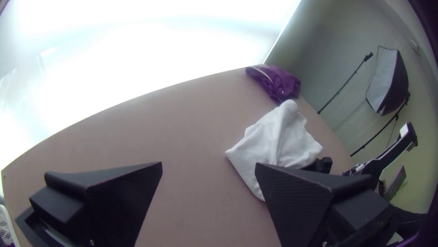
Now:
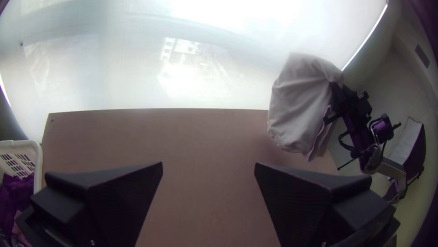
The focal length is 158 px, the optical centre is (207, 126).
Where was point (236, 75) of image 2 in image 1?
[168, 47]
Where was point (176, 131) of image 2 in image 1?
[107, 139]
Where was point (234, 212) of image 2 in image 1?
[205, 214]
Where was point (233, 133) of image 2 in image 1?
[177, 114]
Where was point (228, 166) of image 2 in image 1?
[180, 158]
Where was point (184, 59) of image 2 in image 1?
[100, 52]
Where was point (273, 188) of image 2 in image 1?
on the gripper
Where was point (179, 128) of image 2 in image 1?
[109, 134]
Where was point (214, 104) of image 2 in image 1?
[156, 87]
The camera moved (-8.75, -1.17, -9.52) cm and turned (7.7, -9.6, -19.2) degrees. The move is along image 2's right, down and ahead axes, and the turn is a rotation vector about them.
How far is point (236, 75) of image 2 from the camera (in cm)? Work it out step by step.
Match in image 1: (168, 47)
Lens distortion: too large to triangulate
Estimated depth ≈ 64.0 cm
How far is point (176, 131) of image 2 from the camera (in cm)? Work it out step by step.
Match in image 1: (107, 139)
Lens distortion: too large to triangulate
Estimated depth ≈ 42.0 cm
